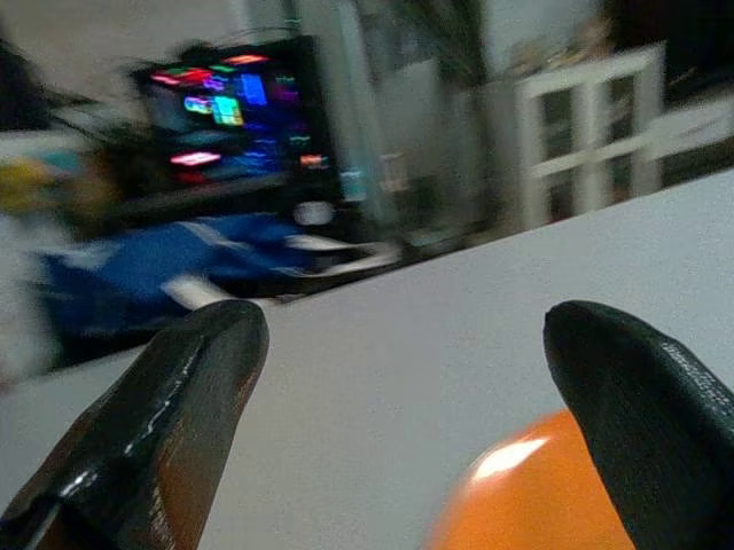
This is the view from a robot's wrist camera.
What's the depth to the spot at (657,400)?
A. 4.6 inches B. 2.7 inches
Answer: B.
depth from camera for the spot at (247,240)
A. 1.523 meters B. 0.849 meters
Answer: B.
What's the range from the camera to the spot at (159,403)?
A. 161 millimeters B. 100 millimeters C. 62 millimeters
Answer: C.
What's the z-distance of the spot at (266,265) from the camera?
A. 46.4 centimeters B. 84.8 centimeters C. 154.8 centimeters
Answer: B.
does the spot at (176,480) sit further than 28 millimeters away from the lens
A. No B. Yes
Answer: B.
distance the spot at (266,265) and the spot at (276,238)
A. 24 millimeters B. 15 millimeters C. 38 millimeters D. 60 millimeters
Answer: D.
